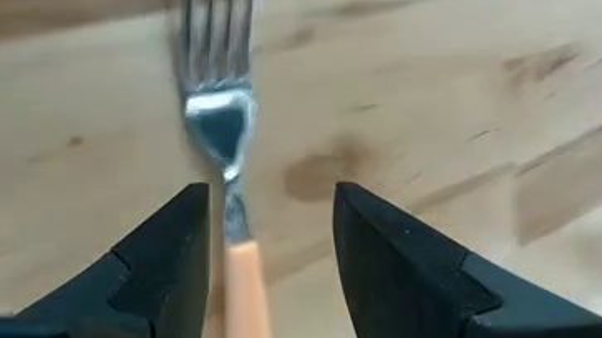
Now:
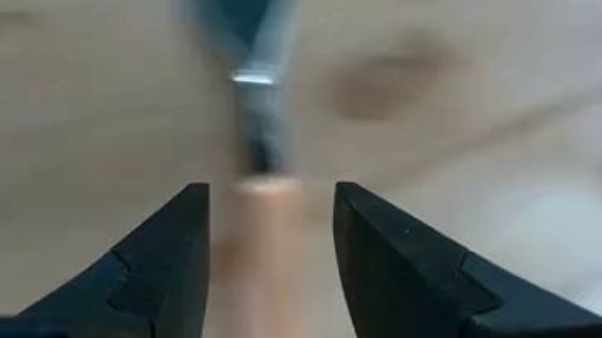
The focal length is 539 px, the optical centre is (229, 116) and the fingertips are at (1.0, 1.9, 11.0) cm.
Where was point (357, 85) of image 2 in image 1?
[303, 176]
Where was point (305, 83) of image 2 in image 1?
[263, 178]
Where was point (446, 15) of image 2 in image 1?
[366, 123]
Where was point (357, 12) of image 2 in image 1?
[300, 126]
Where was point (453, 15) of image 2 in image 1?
[371, 123]
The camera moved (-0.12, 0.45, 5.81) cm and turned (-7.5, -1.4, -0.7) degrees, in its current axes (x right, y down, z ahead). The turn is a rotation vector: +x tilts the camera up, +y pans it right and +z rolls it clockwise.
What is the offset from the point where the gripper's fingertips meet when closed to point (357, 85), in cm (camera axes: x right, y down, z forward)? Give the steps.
Same point in image 1: (303, 176)
Lens distortion: small
Without the rotation = (303, 176) rotated by (7.5, 1.4, 0.7) degrees = (316, 106)
Shift in x = 316 − 357 = -41 px
Pixels from centre = 316 − 229 = 87 px
Depth = (focal length × move right − pixels from centre × move ahead) ÷ shift = (539 × (-0.12) − 87 × 5.81) ÷ (-41) = (-64.68 − 505.47) ÷ (-41) = -570.15 ÷ (-41) = 13.9 cm
Right of the camera = (x − centre x) × depth ÷ focal length = (357 − 229) × 13.9 ÷ 539 = 3.3 cm
Down from the camera = (y − centre y) × depth ÷ focal length = (85 − 116) × 13.9 ÷ 539 = -0.8 cm
From the fingertips = (right, down, depth) − fingertips = (3.3, -0.8, 13.9) − (1.0, 1.9, 11.0) = (2.3, -2.7, 2.9) cm
Would the fingertips close on that exact spot? no
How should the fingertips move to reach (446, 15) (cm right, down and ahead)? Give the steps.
Same point in image 1: (366, 123)
Lens distortion: small
Without the rotation = (366, 123) rotated by (7.5, 1.4, 0.7) degrees = (381, 54)
Shift in x = 381 − 446 = -65 px
Pixels from centre = 381 − 229 = 152 px
Depth = (focal length × move right − pixels from centre × move ahead) ÷ shift = (539 × (-0.12) − 152 × 5.81) ÷ (-65) = (-64.68 − 883.12) ÷ (-65) = -947.8 ÷ (-65) = 14.6 cm
Right of the camera = (x − centre x) × depth ÷ focal length = (446 − 229) × 14.6 ÷ 539 = 5.9 cm
Down from the camera = (y − centre y) × depth ÷ focal length = (15 − 116) × 14.6 ÷ 539 = -2.7 cm
From the fingertips = (right, down, depth) − fingertips = (5.9, -2.7, 14.6) − (1.0, 1.9, 11.0) = (4.9, -4.6, 3.6) cm
Would the fingertips close on that exact spot? no
